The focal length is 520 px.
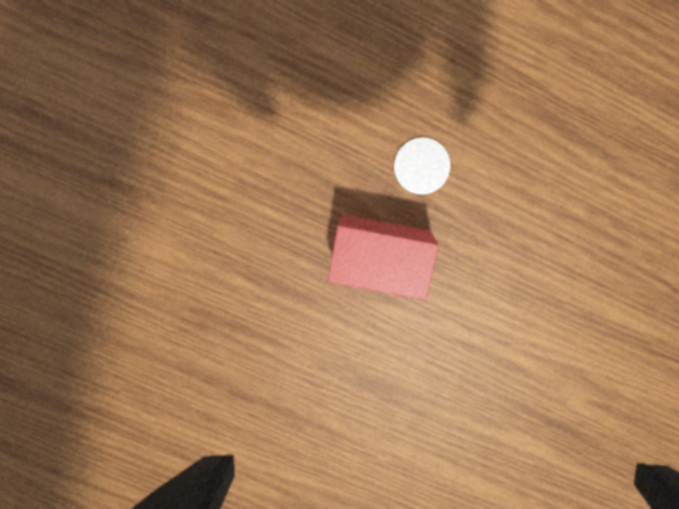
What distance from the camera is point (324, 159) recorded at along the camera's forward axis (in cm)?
23.3

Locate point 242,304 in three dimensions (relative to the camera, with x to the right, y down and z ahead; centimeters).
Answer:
(-4.6, 2.4, 25.1)

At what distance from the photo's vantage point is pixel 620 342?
0.242m

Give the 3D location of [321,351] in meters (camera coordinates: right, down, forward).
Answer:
(-0.008, 0.047, 0.253)

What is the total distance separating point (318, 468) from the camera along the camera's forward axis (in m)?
0.268

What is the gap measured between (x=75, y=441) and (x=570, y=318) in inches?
10.02

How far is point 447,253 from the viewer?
0.782 ft

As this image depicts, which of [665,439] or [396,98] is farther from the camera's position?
[665,439]

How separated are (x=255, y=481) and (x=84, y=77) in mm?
209

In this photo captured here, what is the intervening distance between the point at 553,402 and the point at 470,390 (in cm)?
4.2

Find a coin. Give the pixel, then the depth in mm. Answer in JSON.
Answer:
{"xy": [422, 166], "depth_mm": 228}

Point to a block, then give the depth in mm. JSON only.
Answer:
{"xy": [384, 258], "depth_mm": 209}

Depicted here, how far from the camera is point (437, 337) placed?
9.75 inches

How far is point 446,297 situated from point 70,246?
17.7 centimetres

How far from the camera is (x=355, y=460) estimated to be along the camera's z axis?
26.5cm

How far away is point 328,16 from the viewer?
0.220 metres

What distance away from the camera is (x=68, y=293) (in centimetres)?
25.6

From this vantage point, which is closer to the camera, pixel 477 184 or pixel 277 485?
pixel 477 184
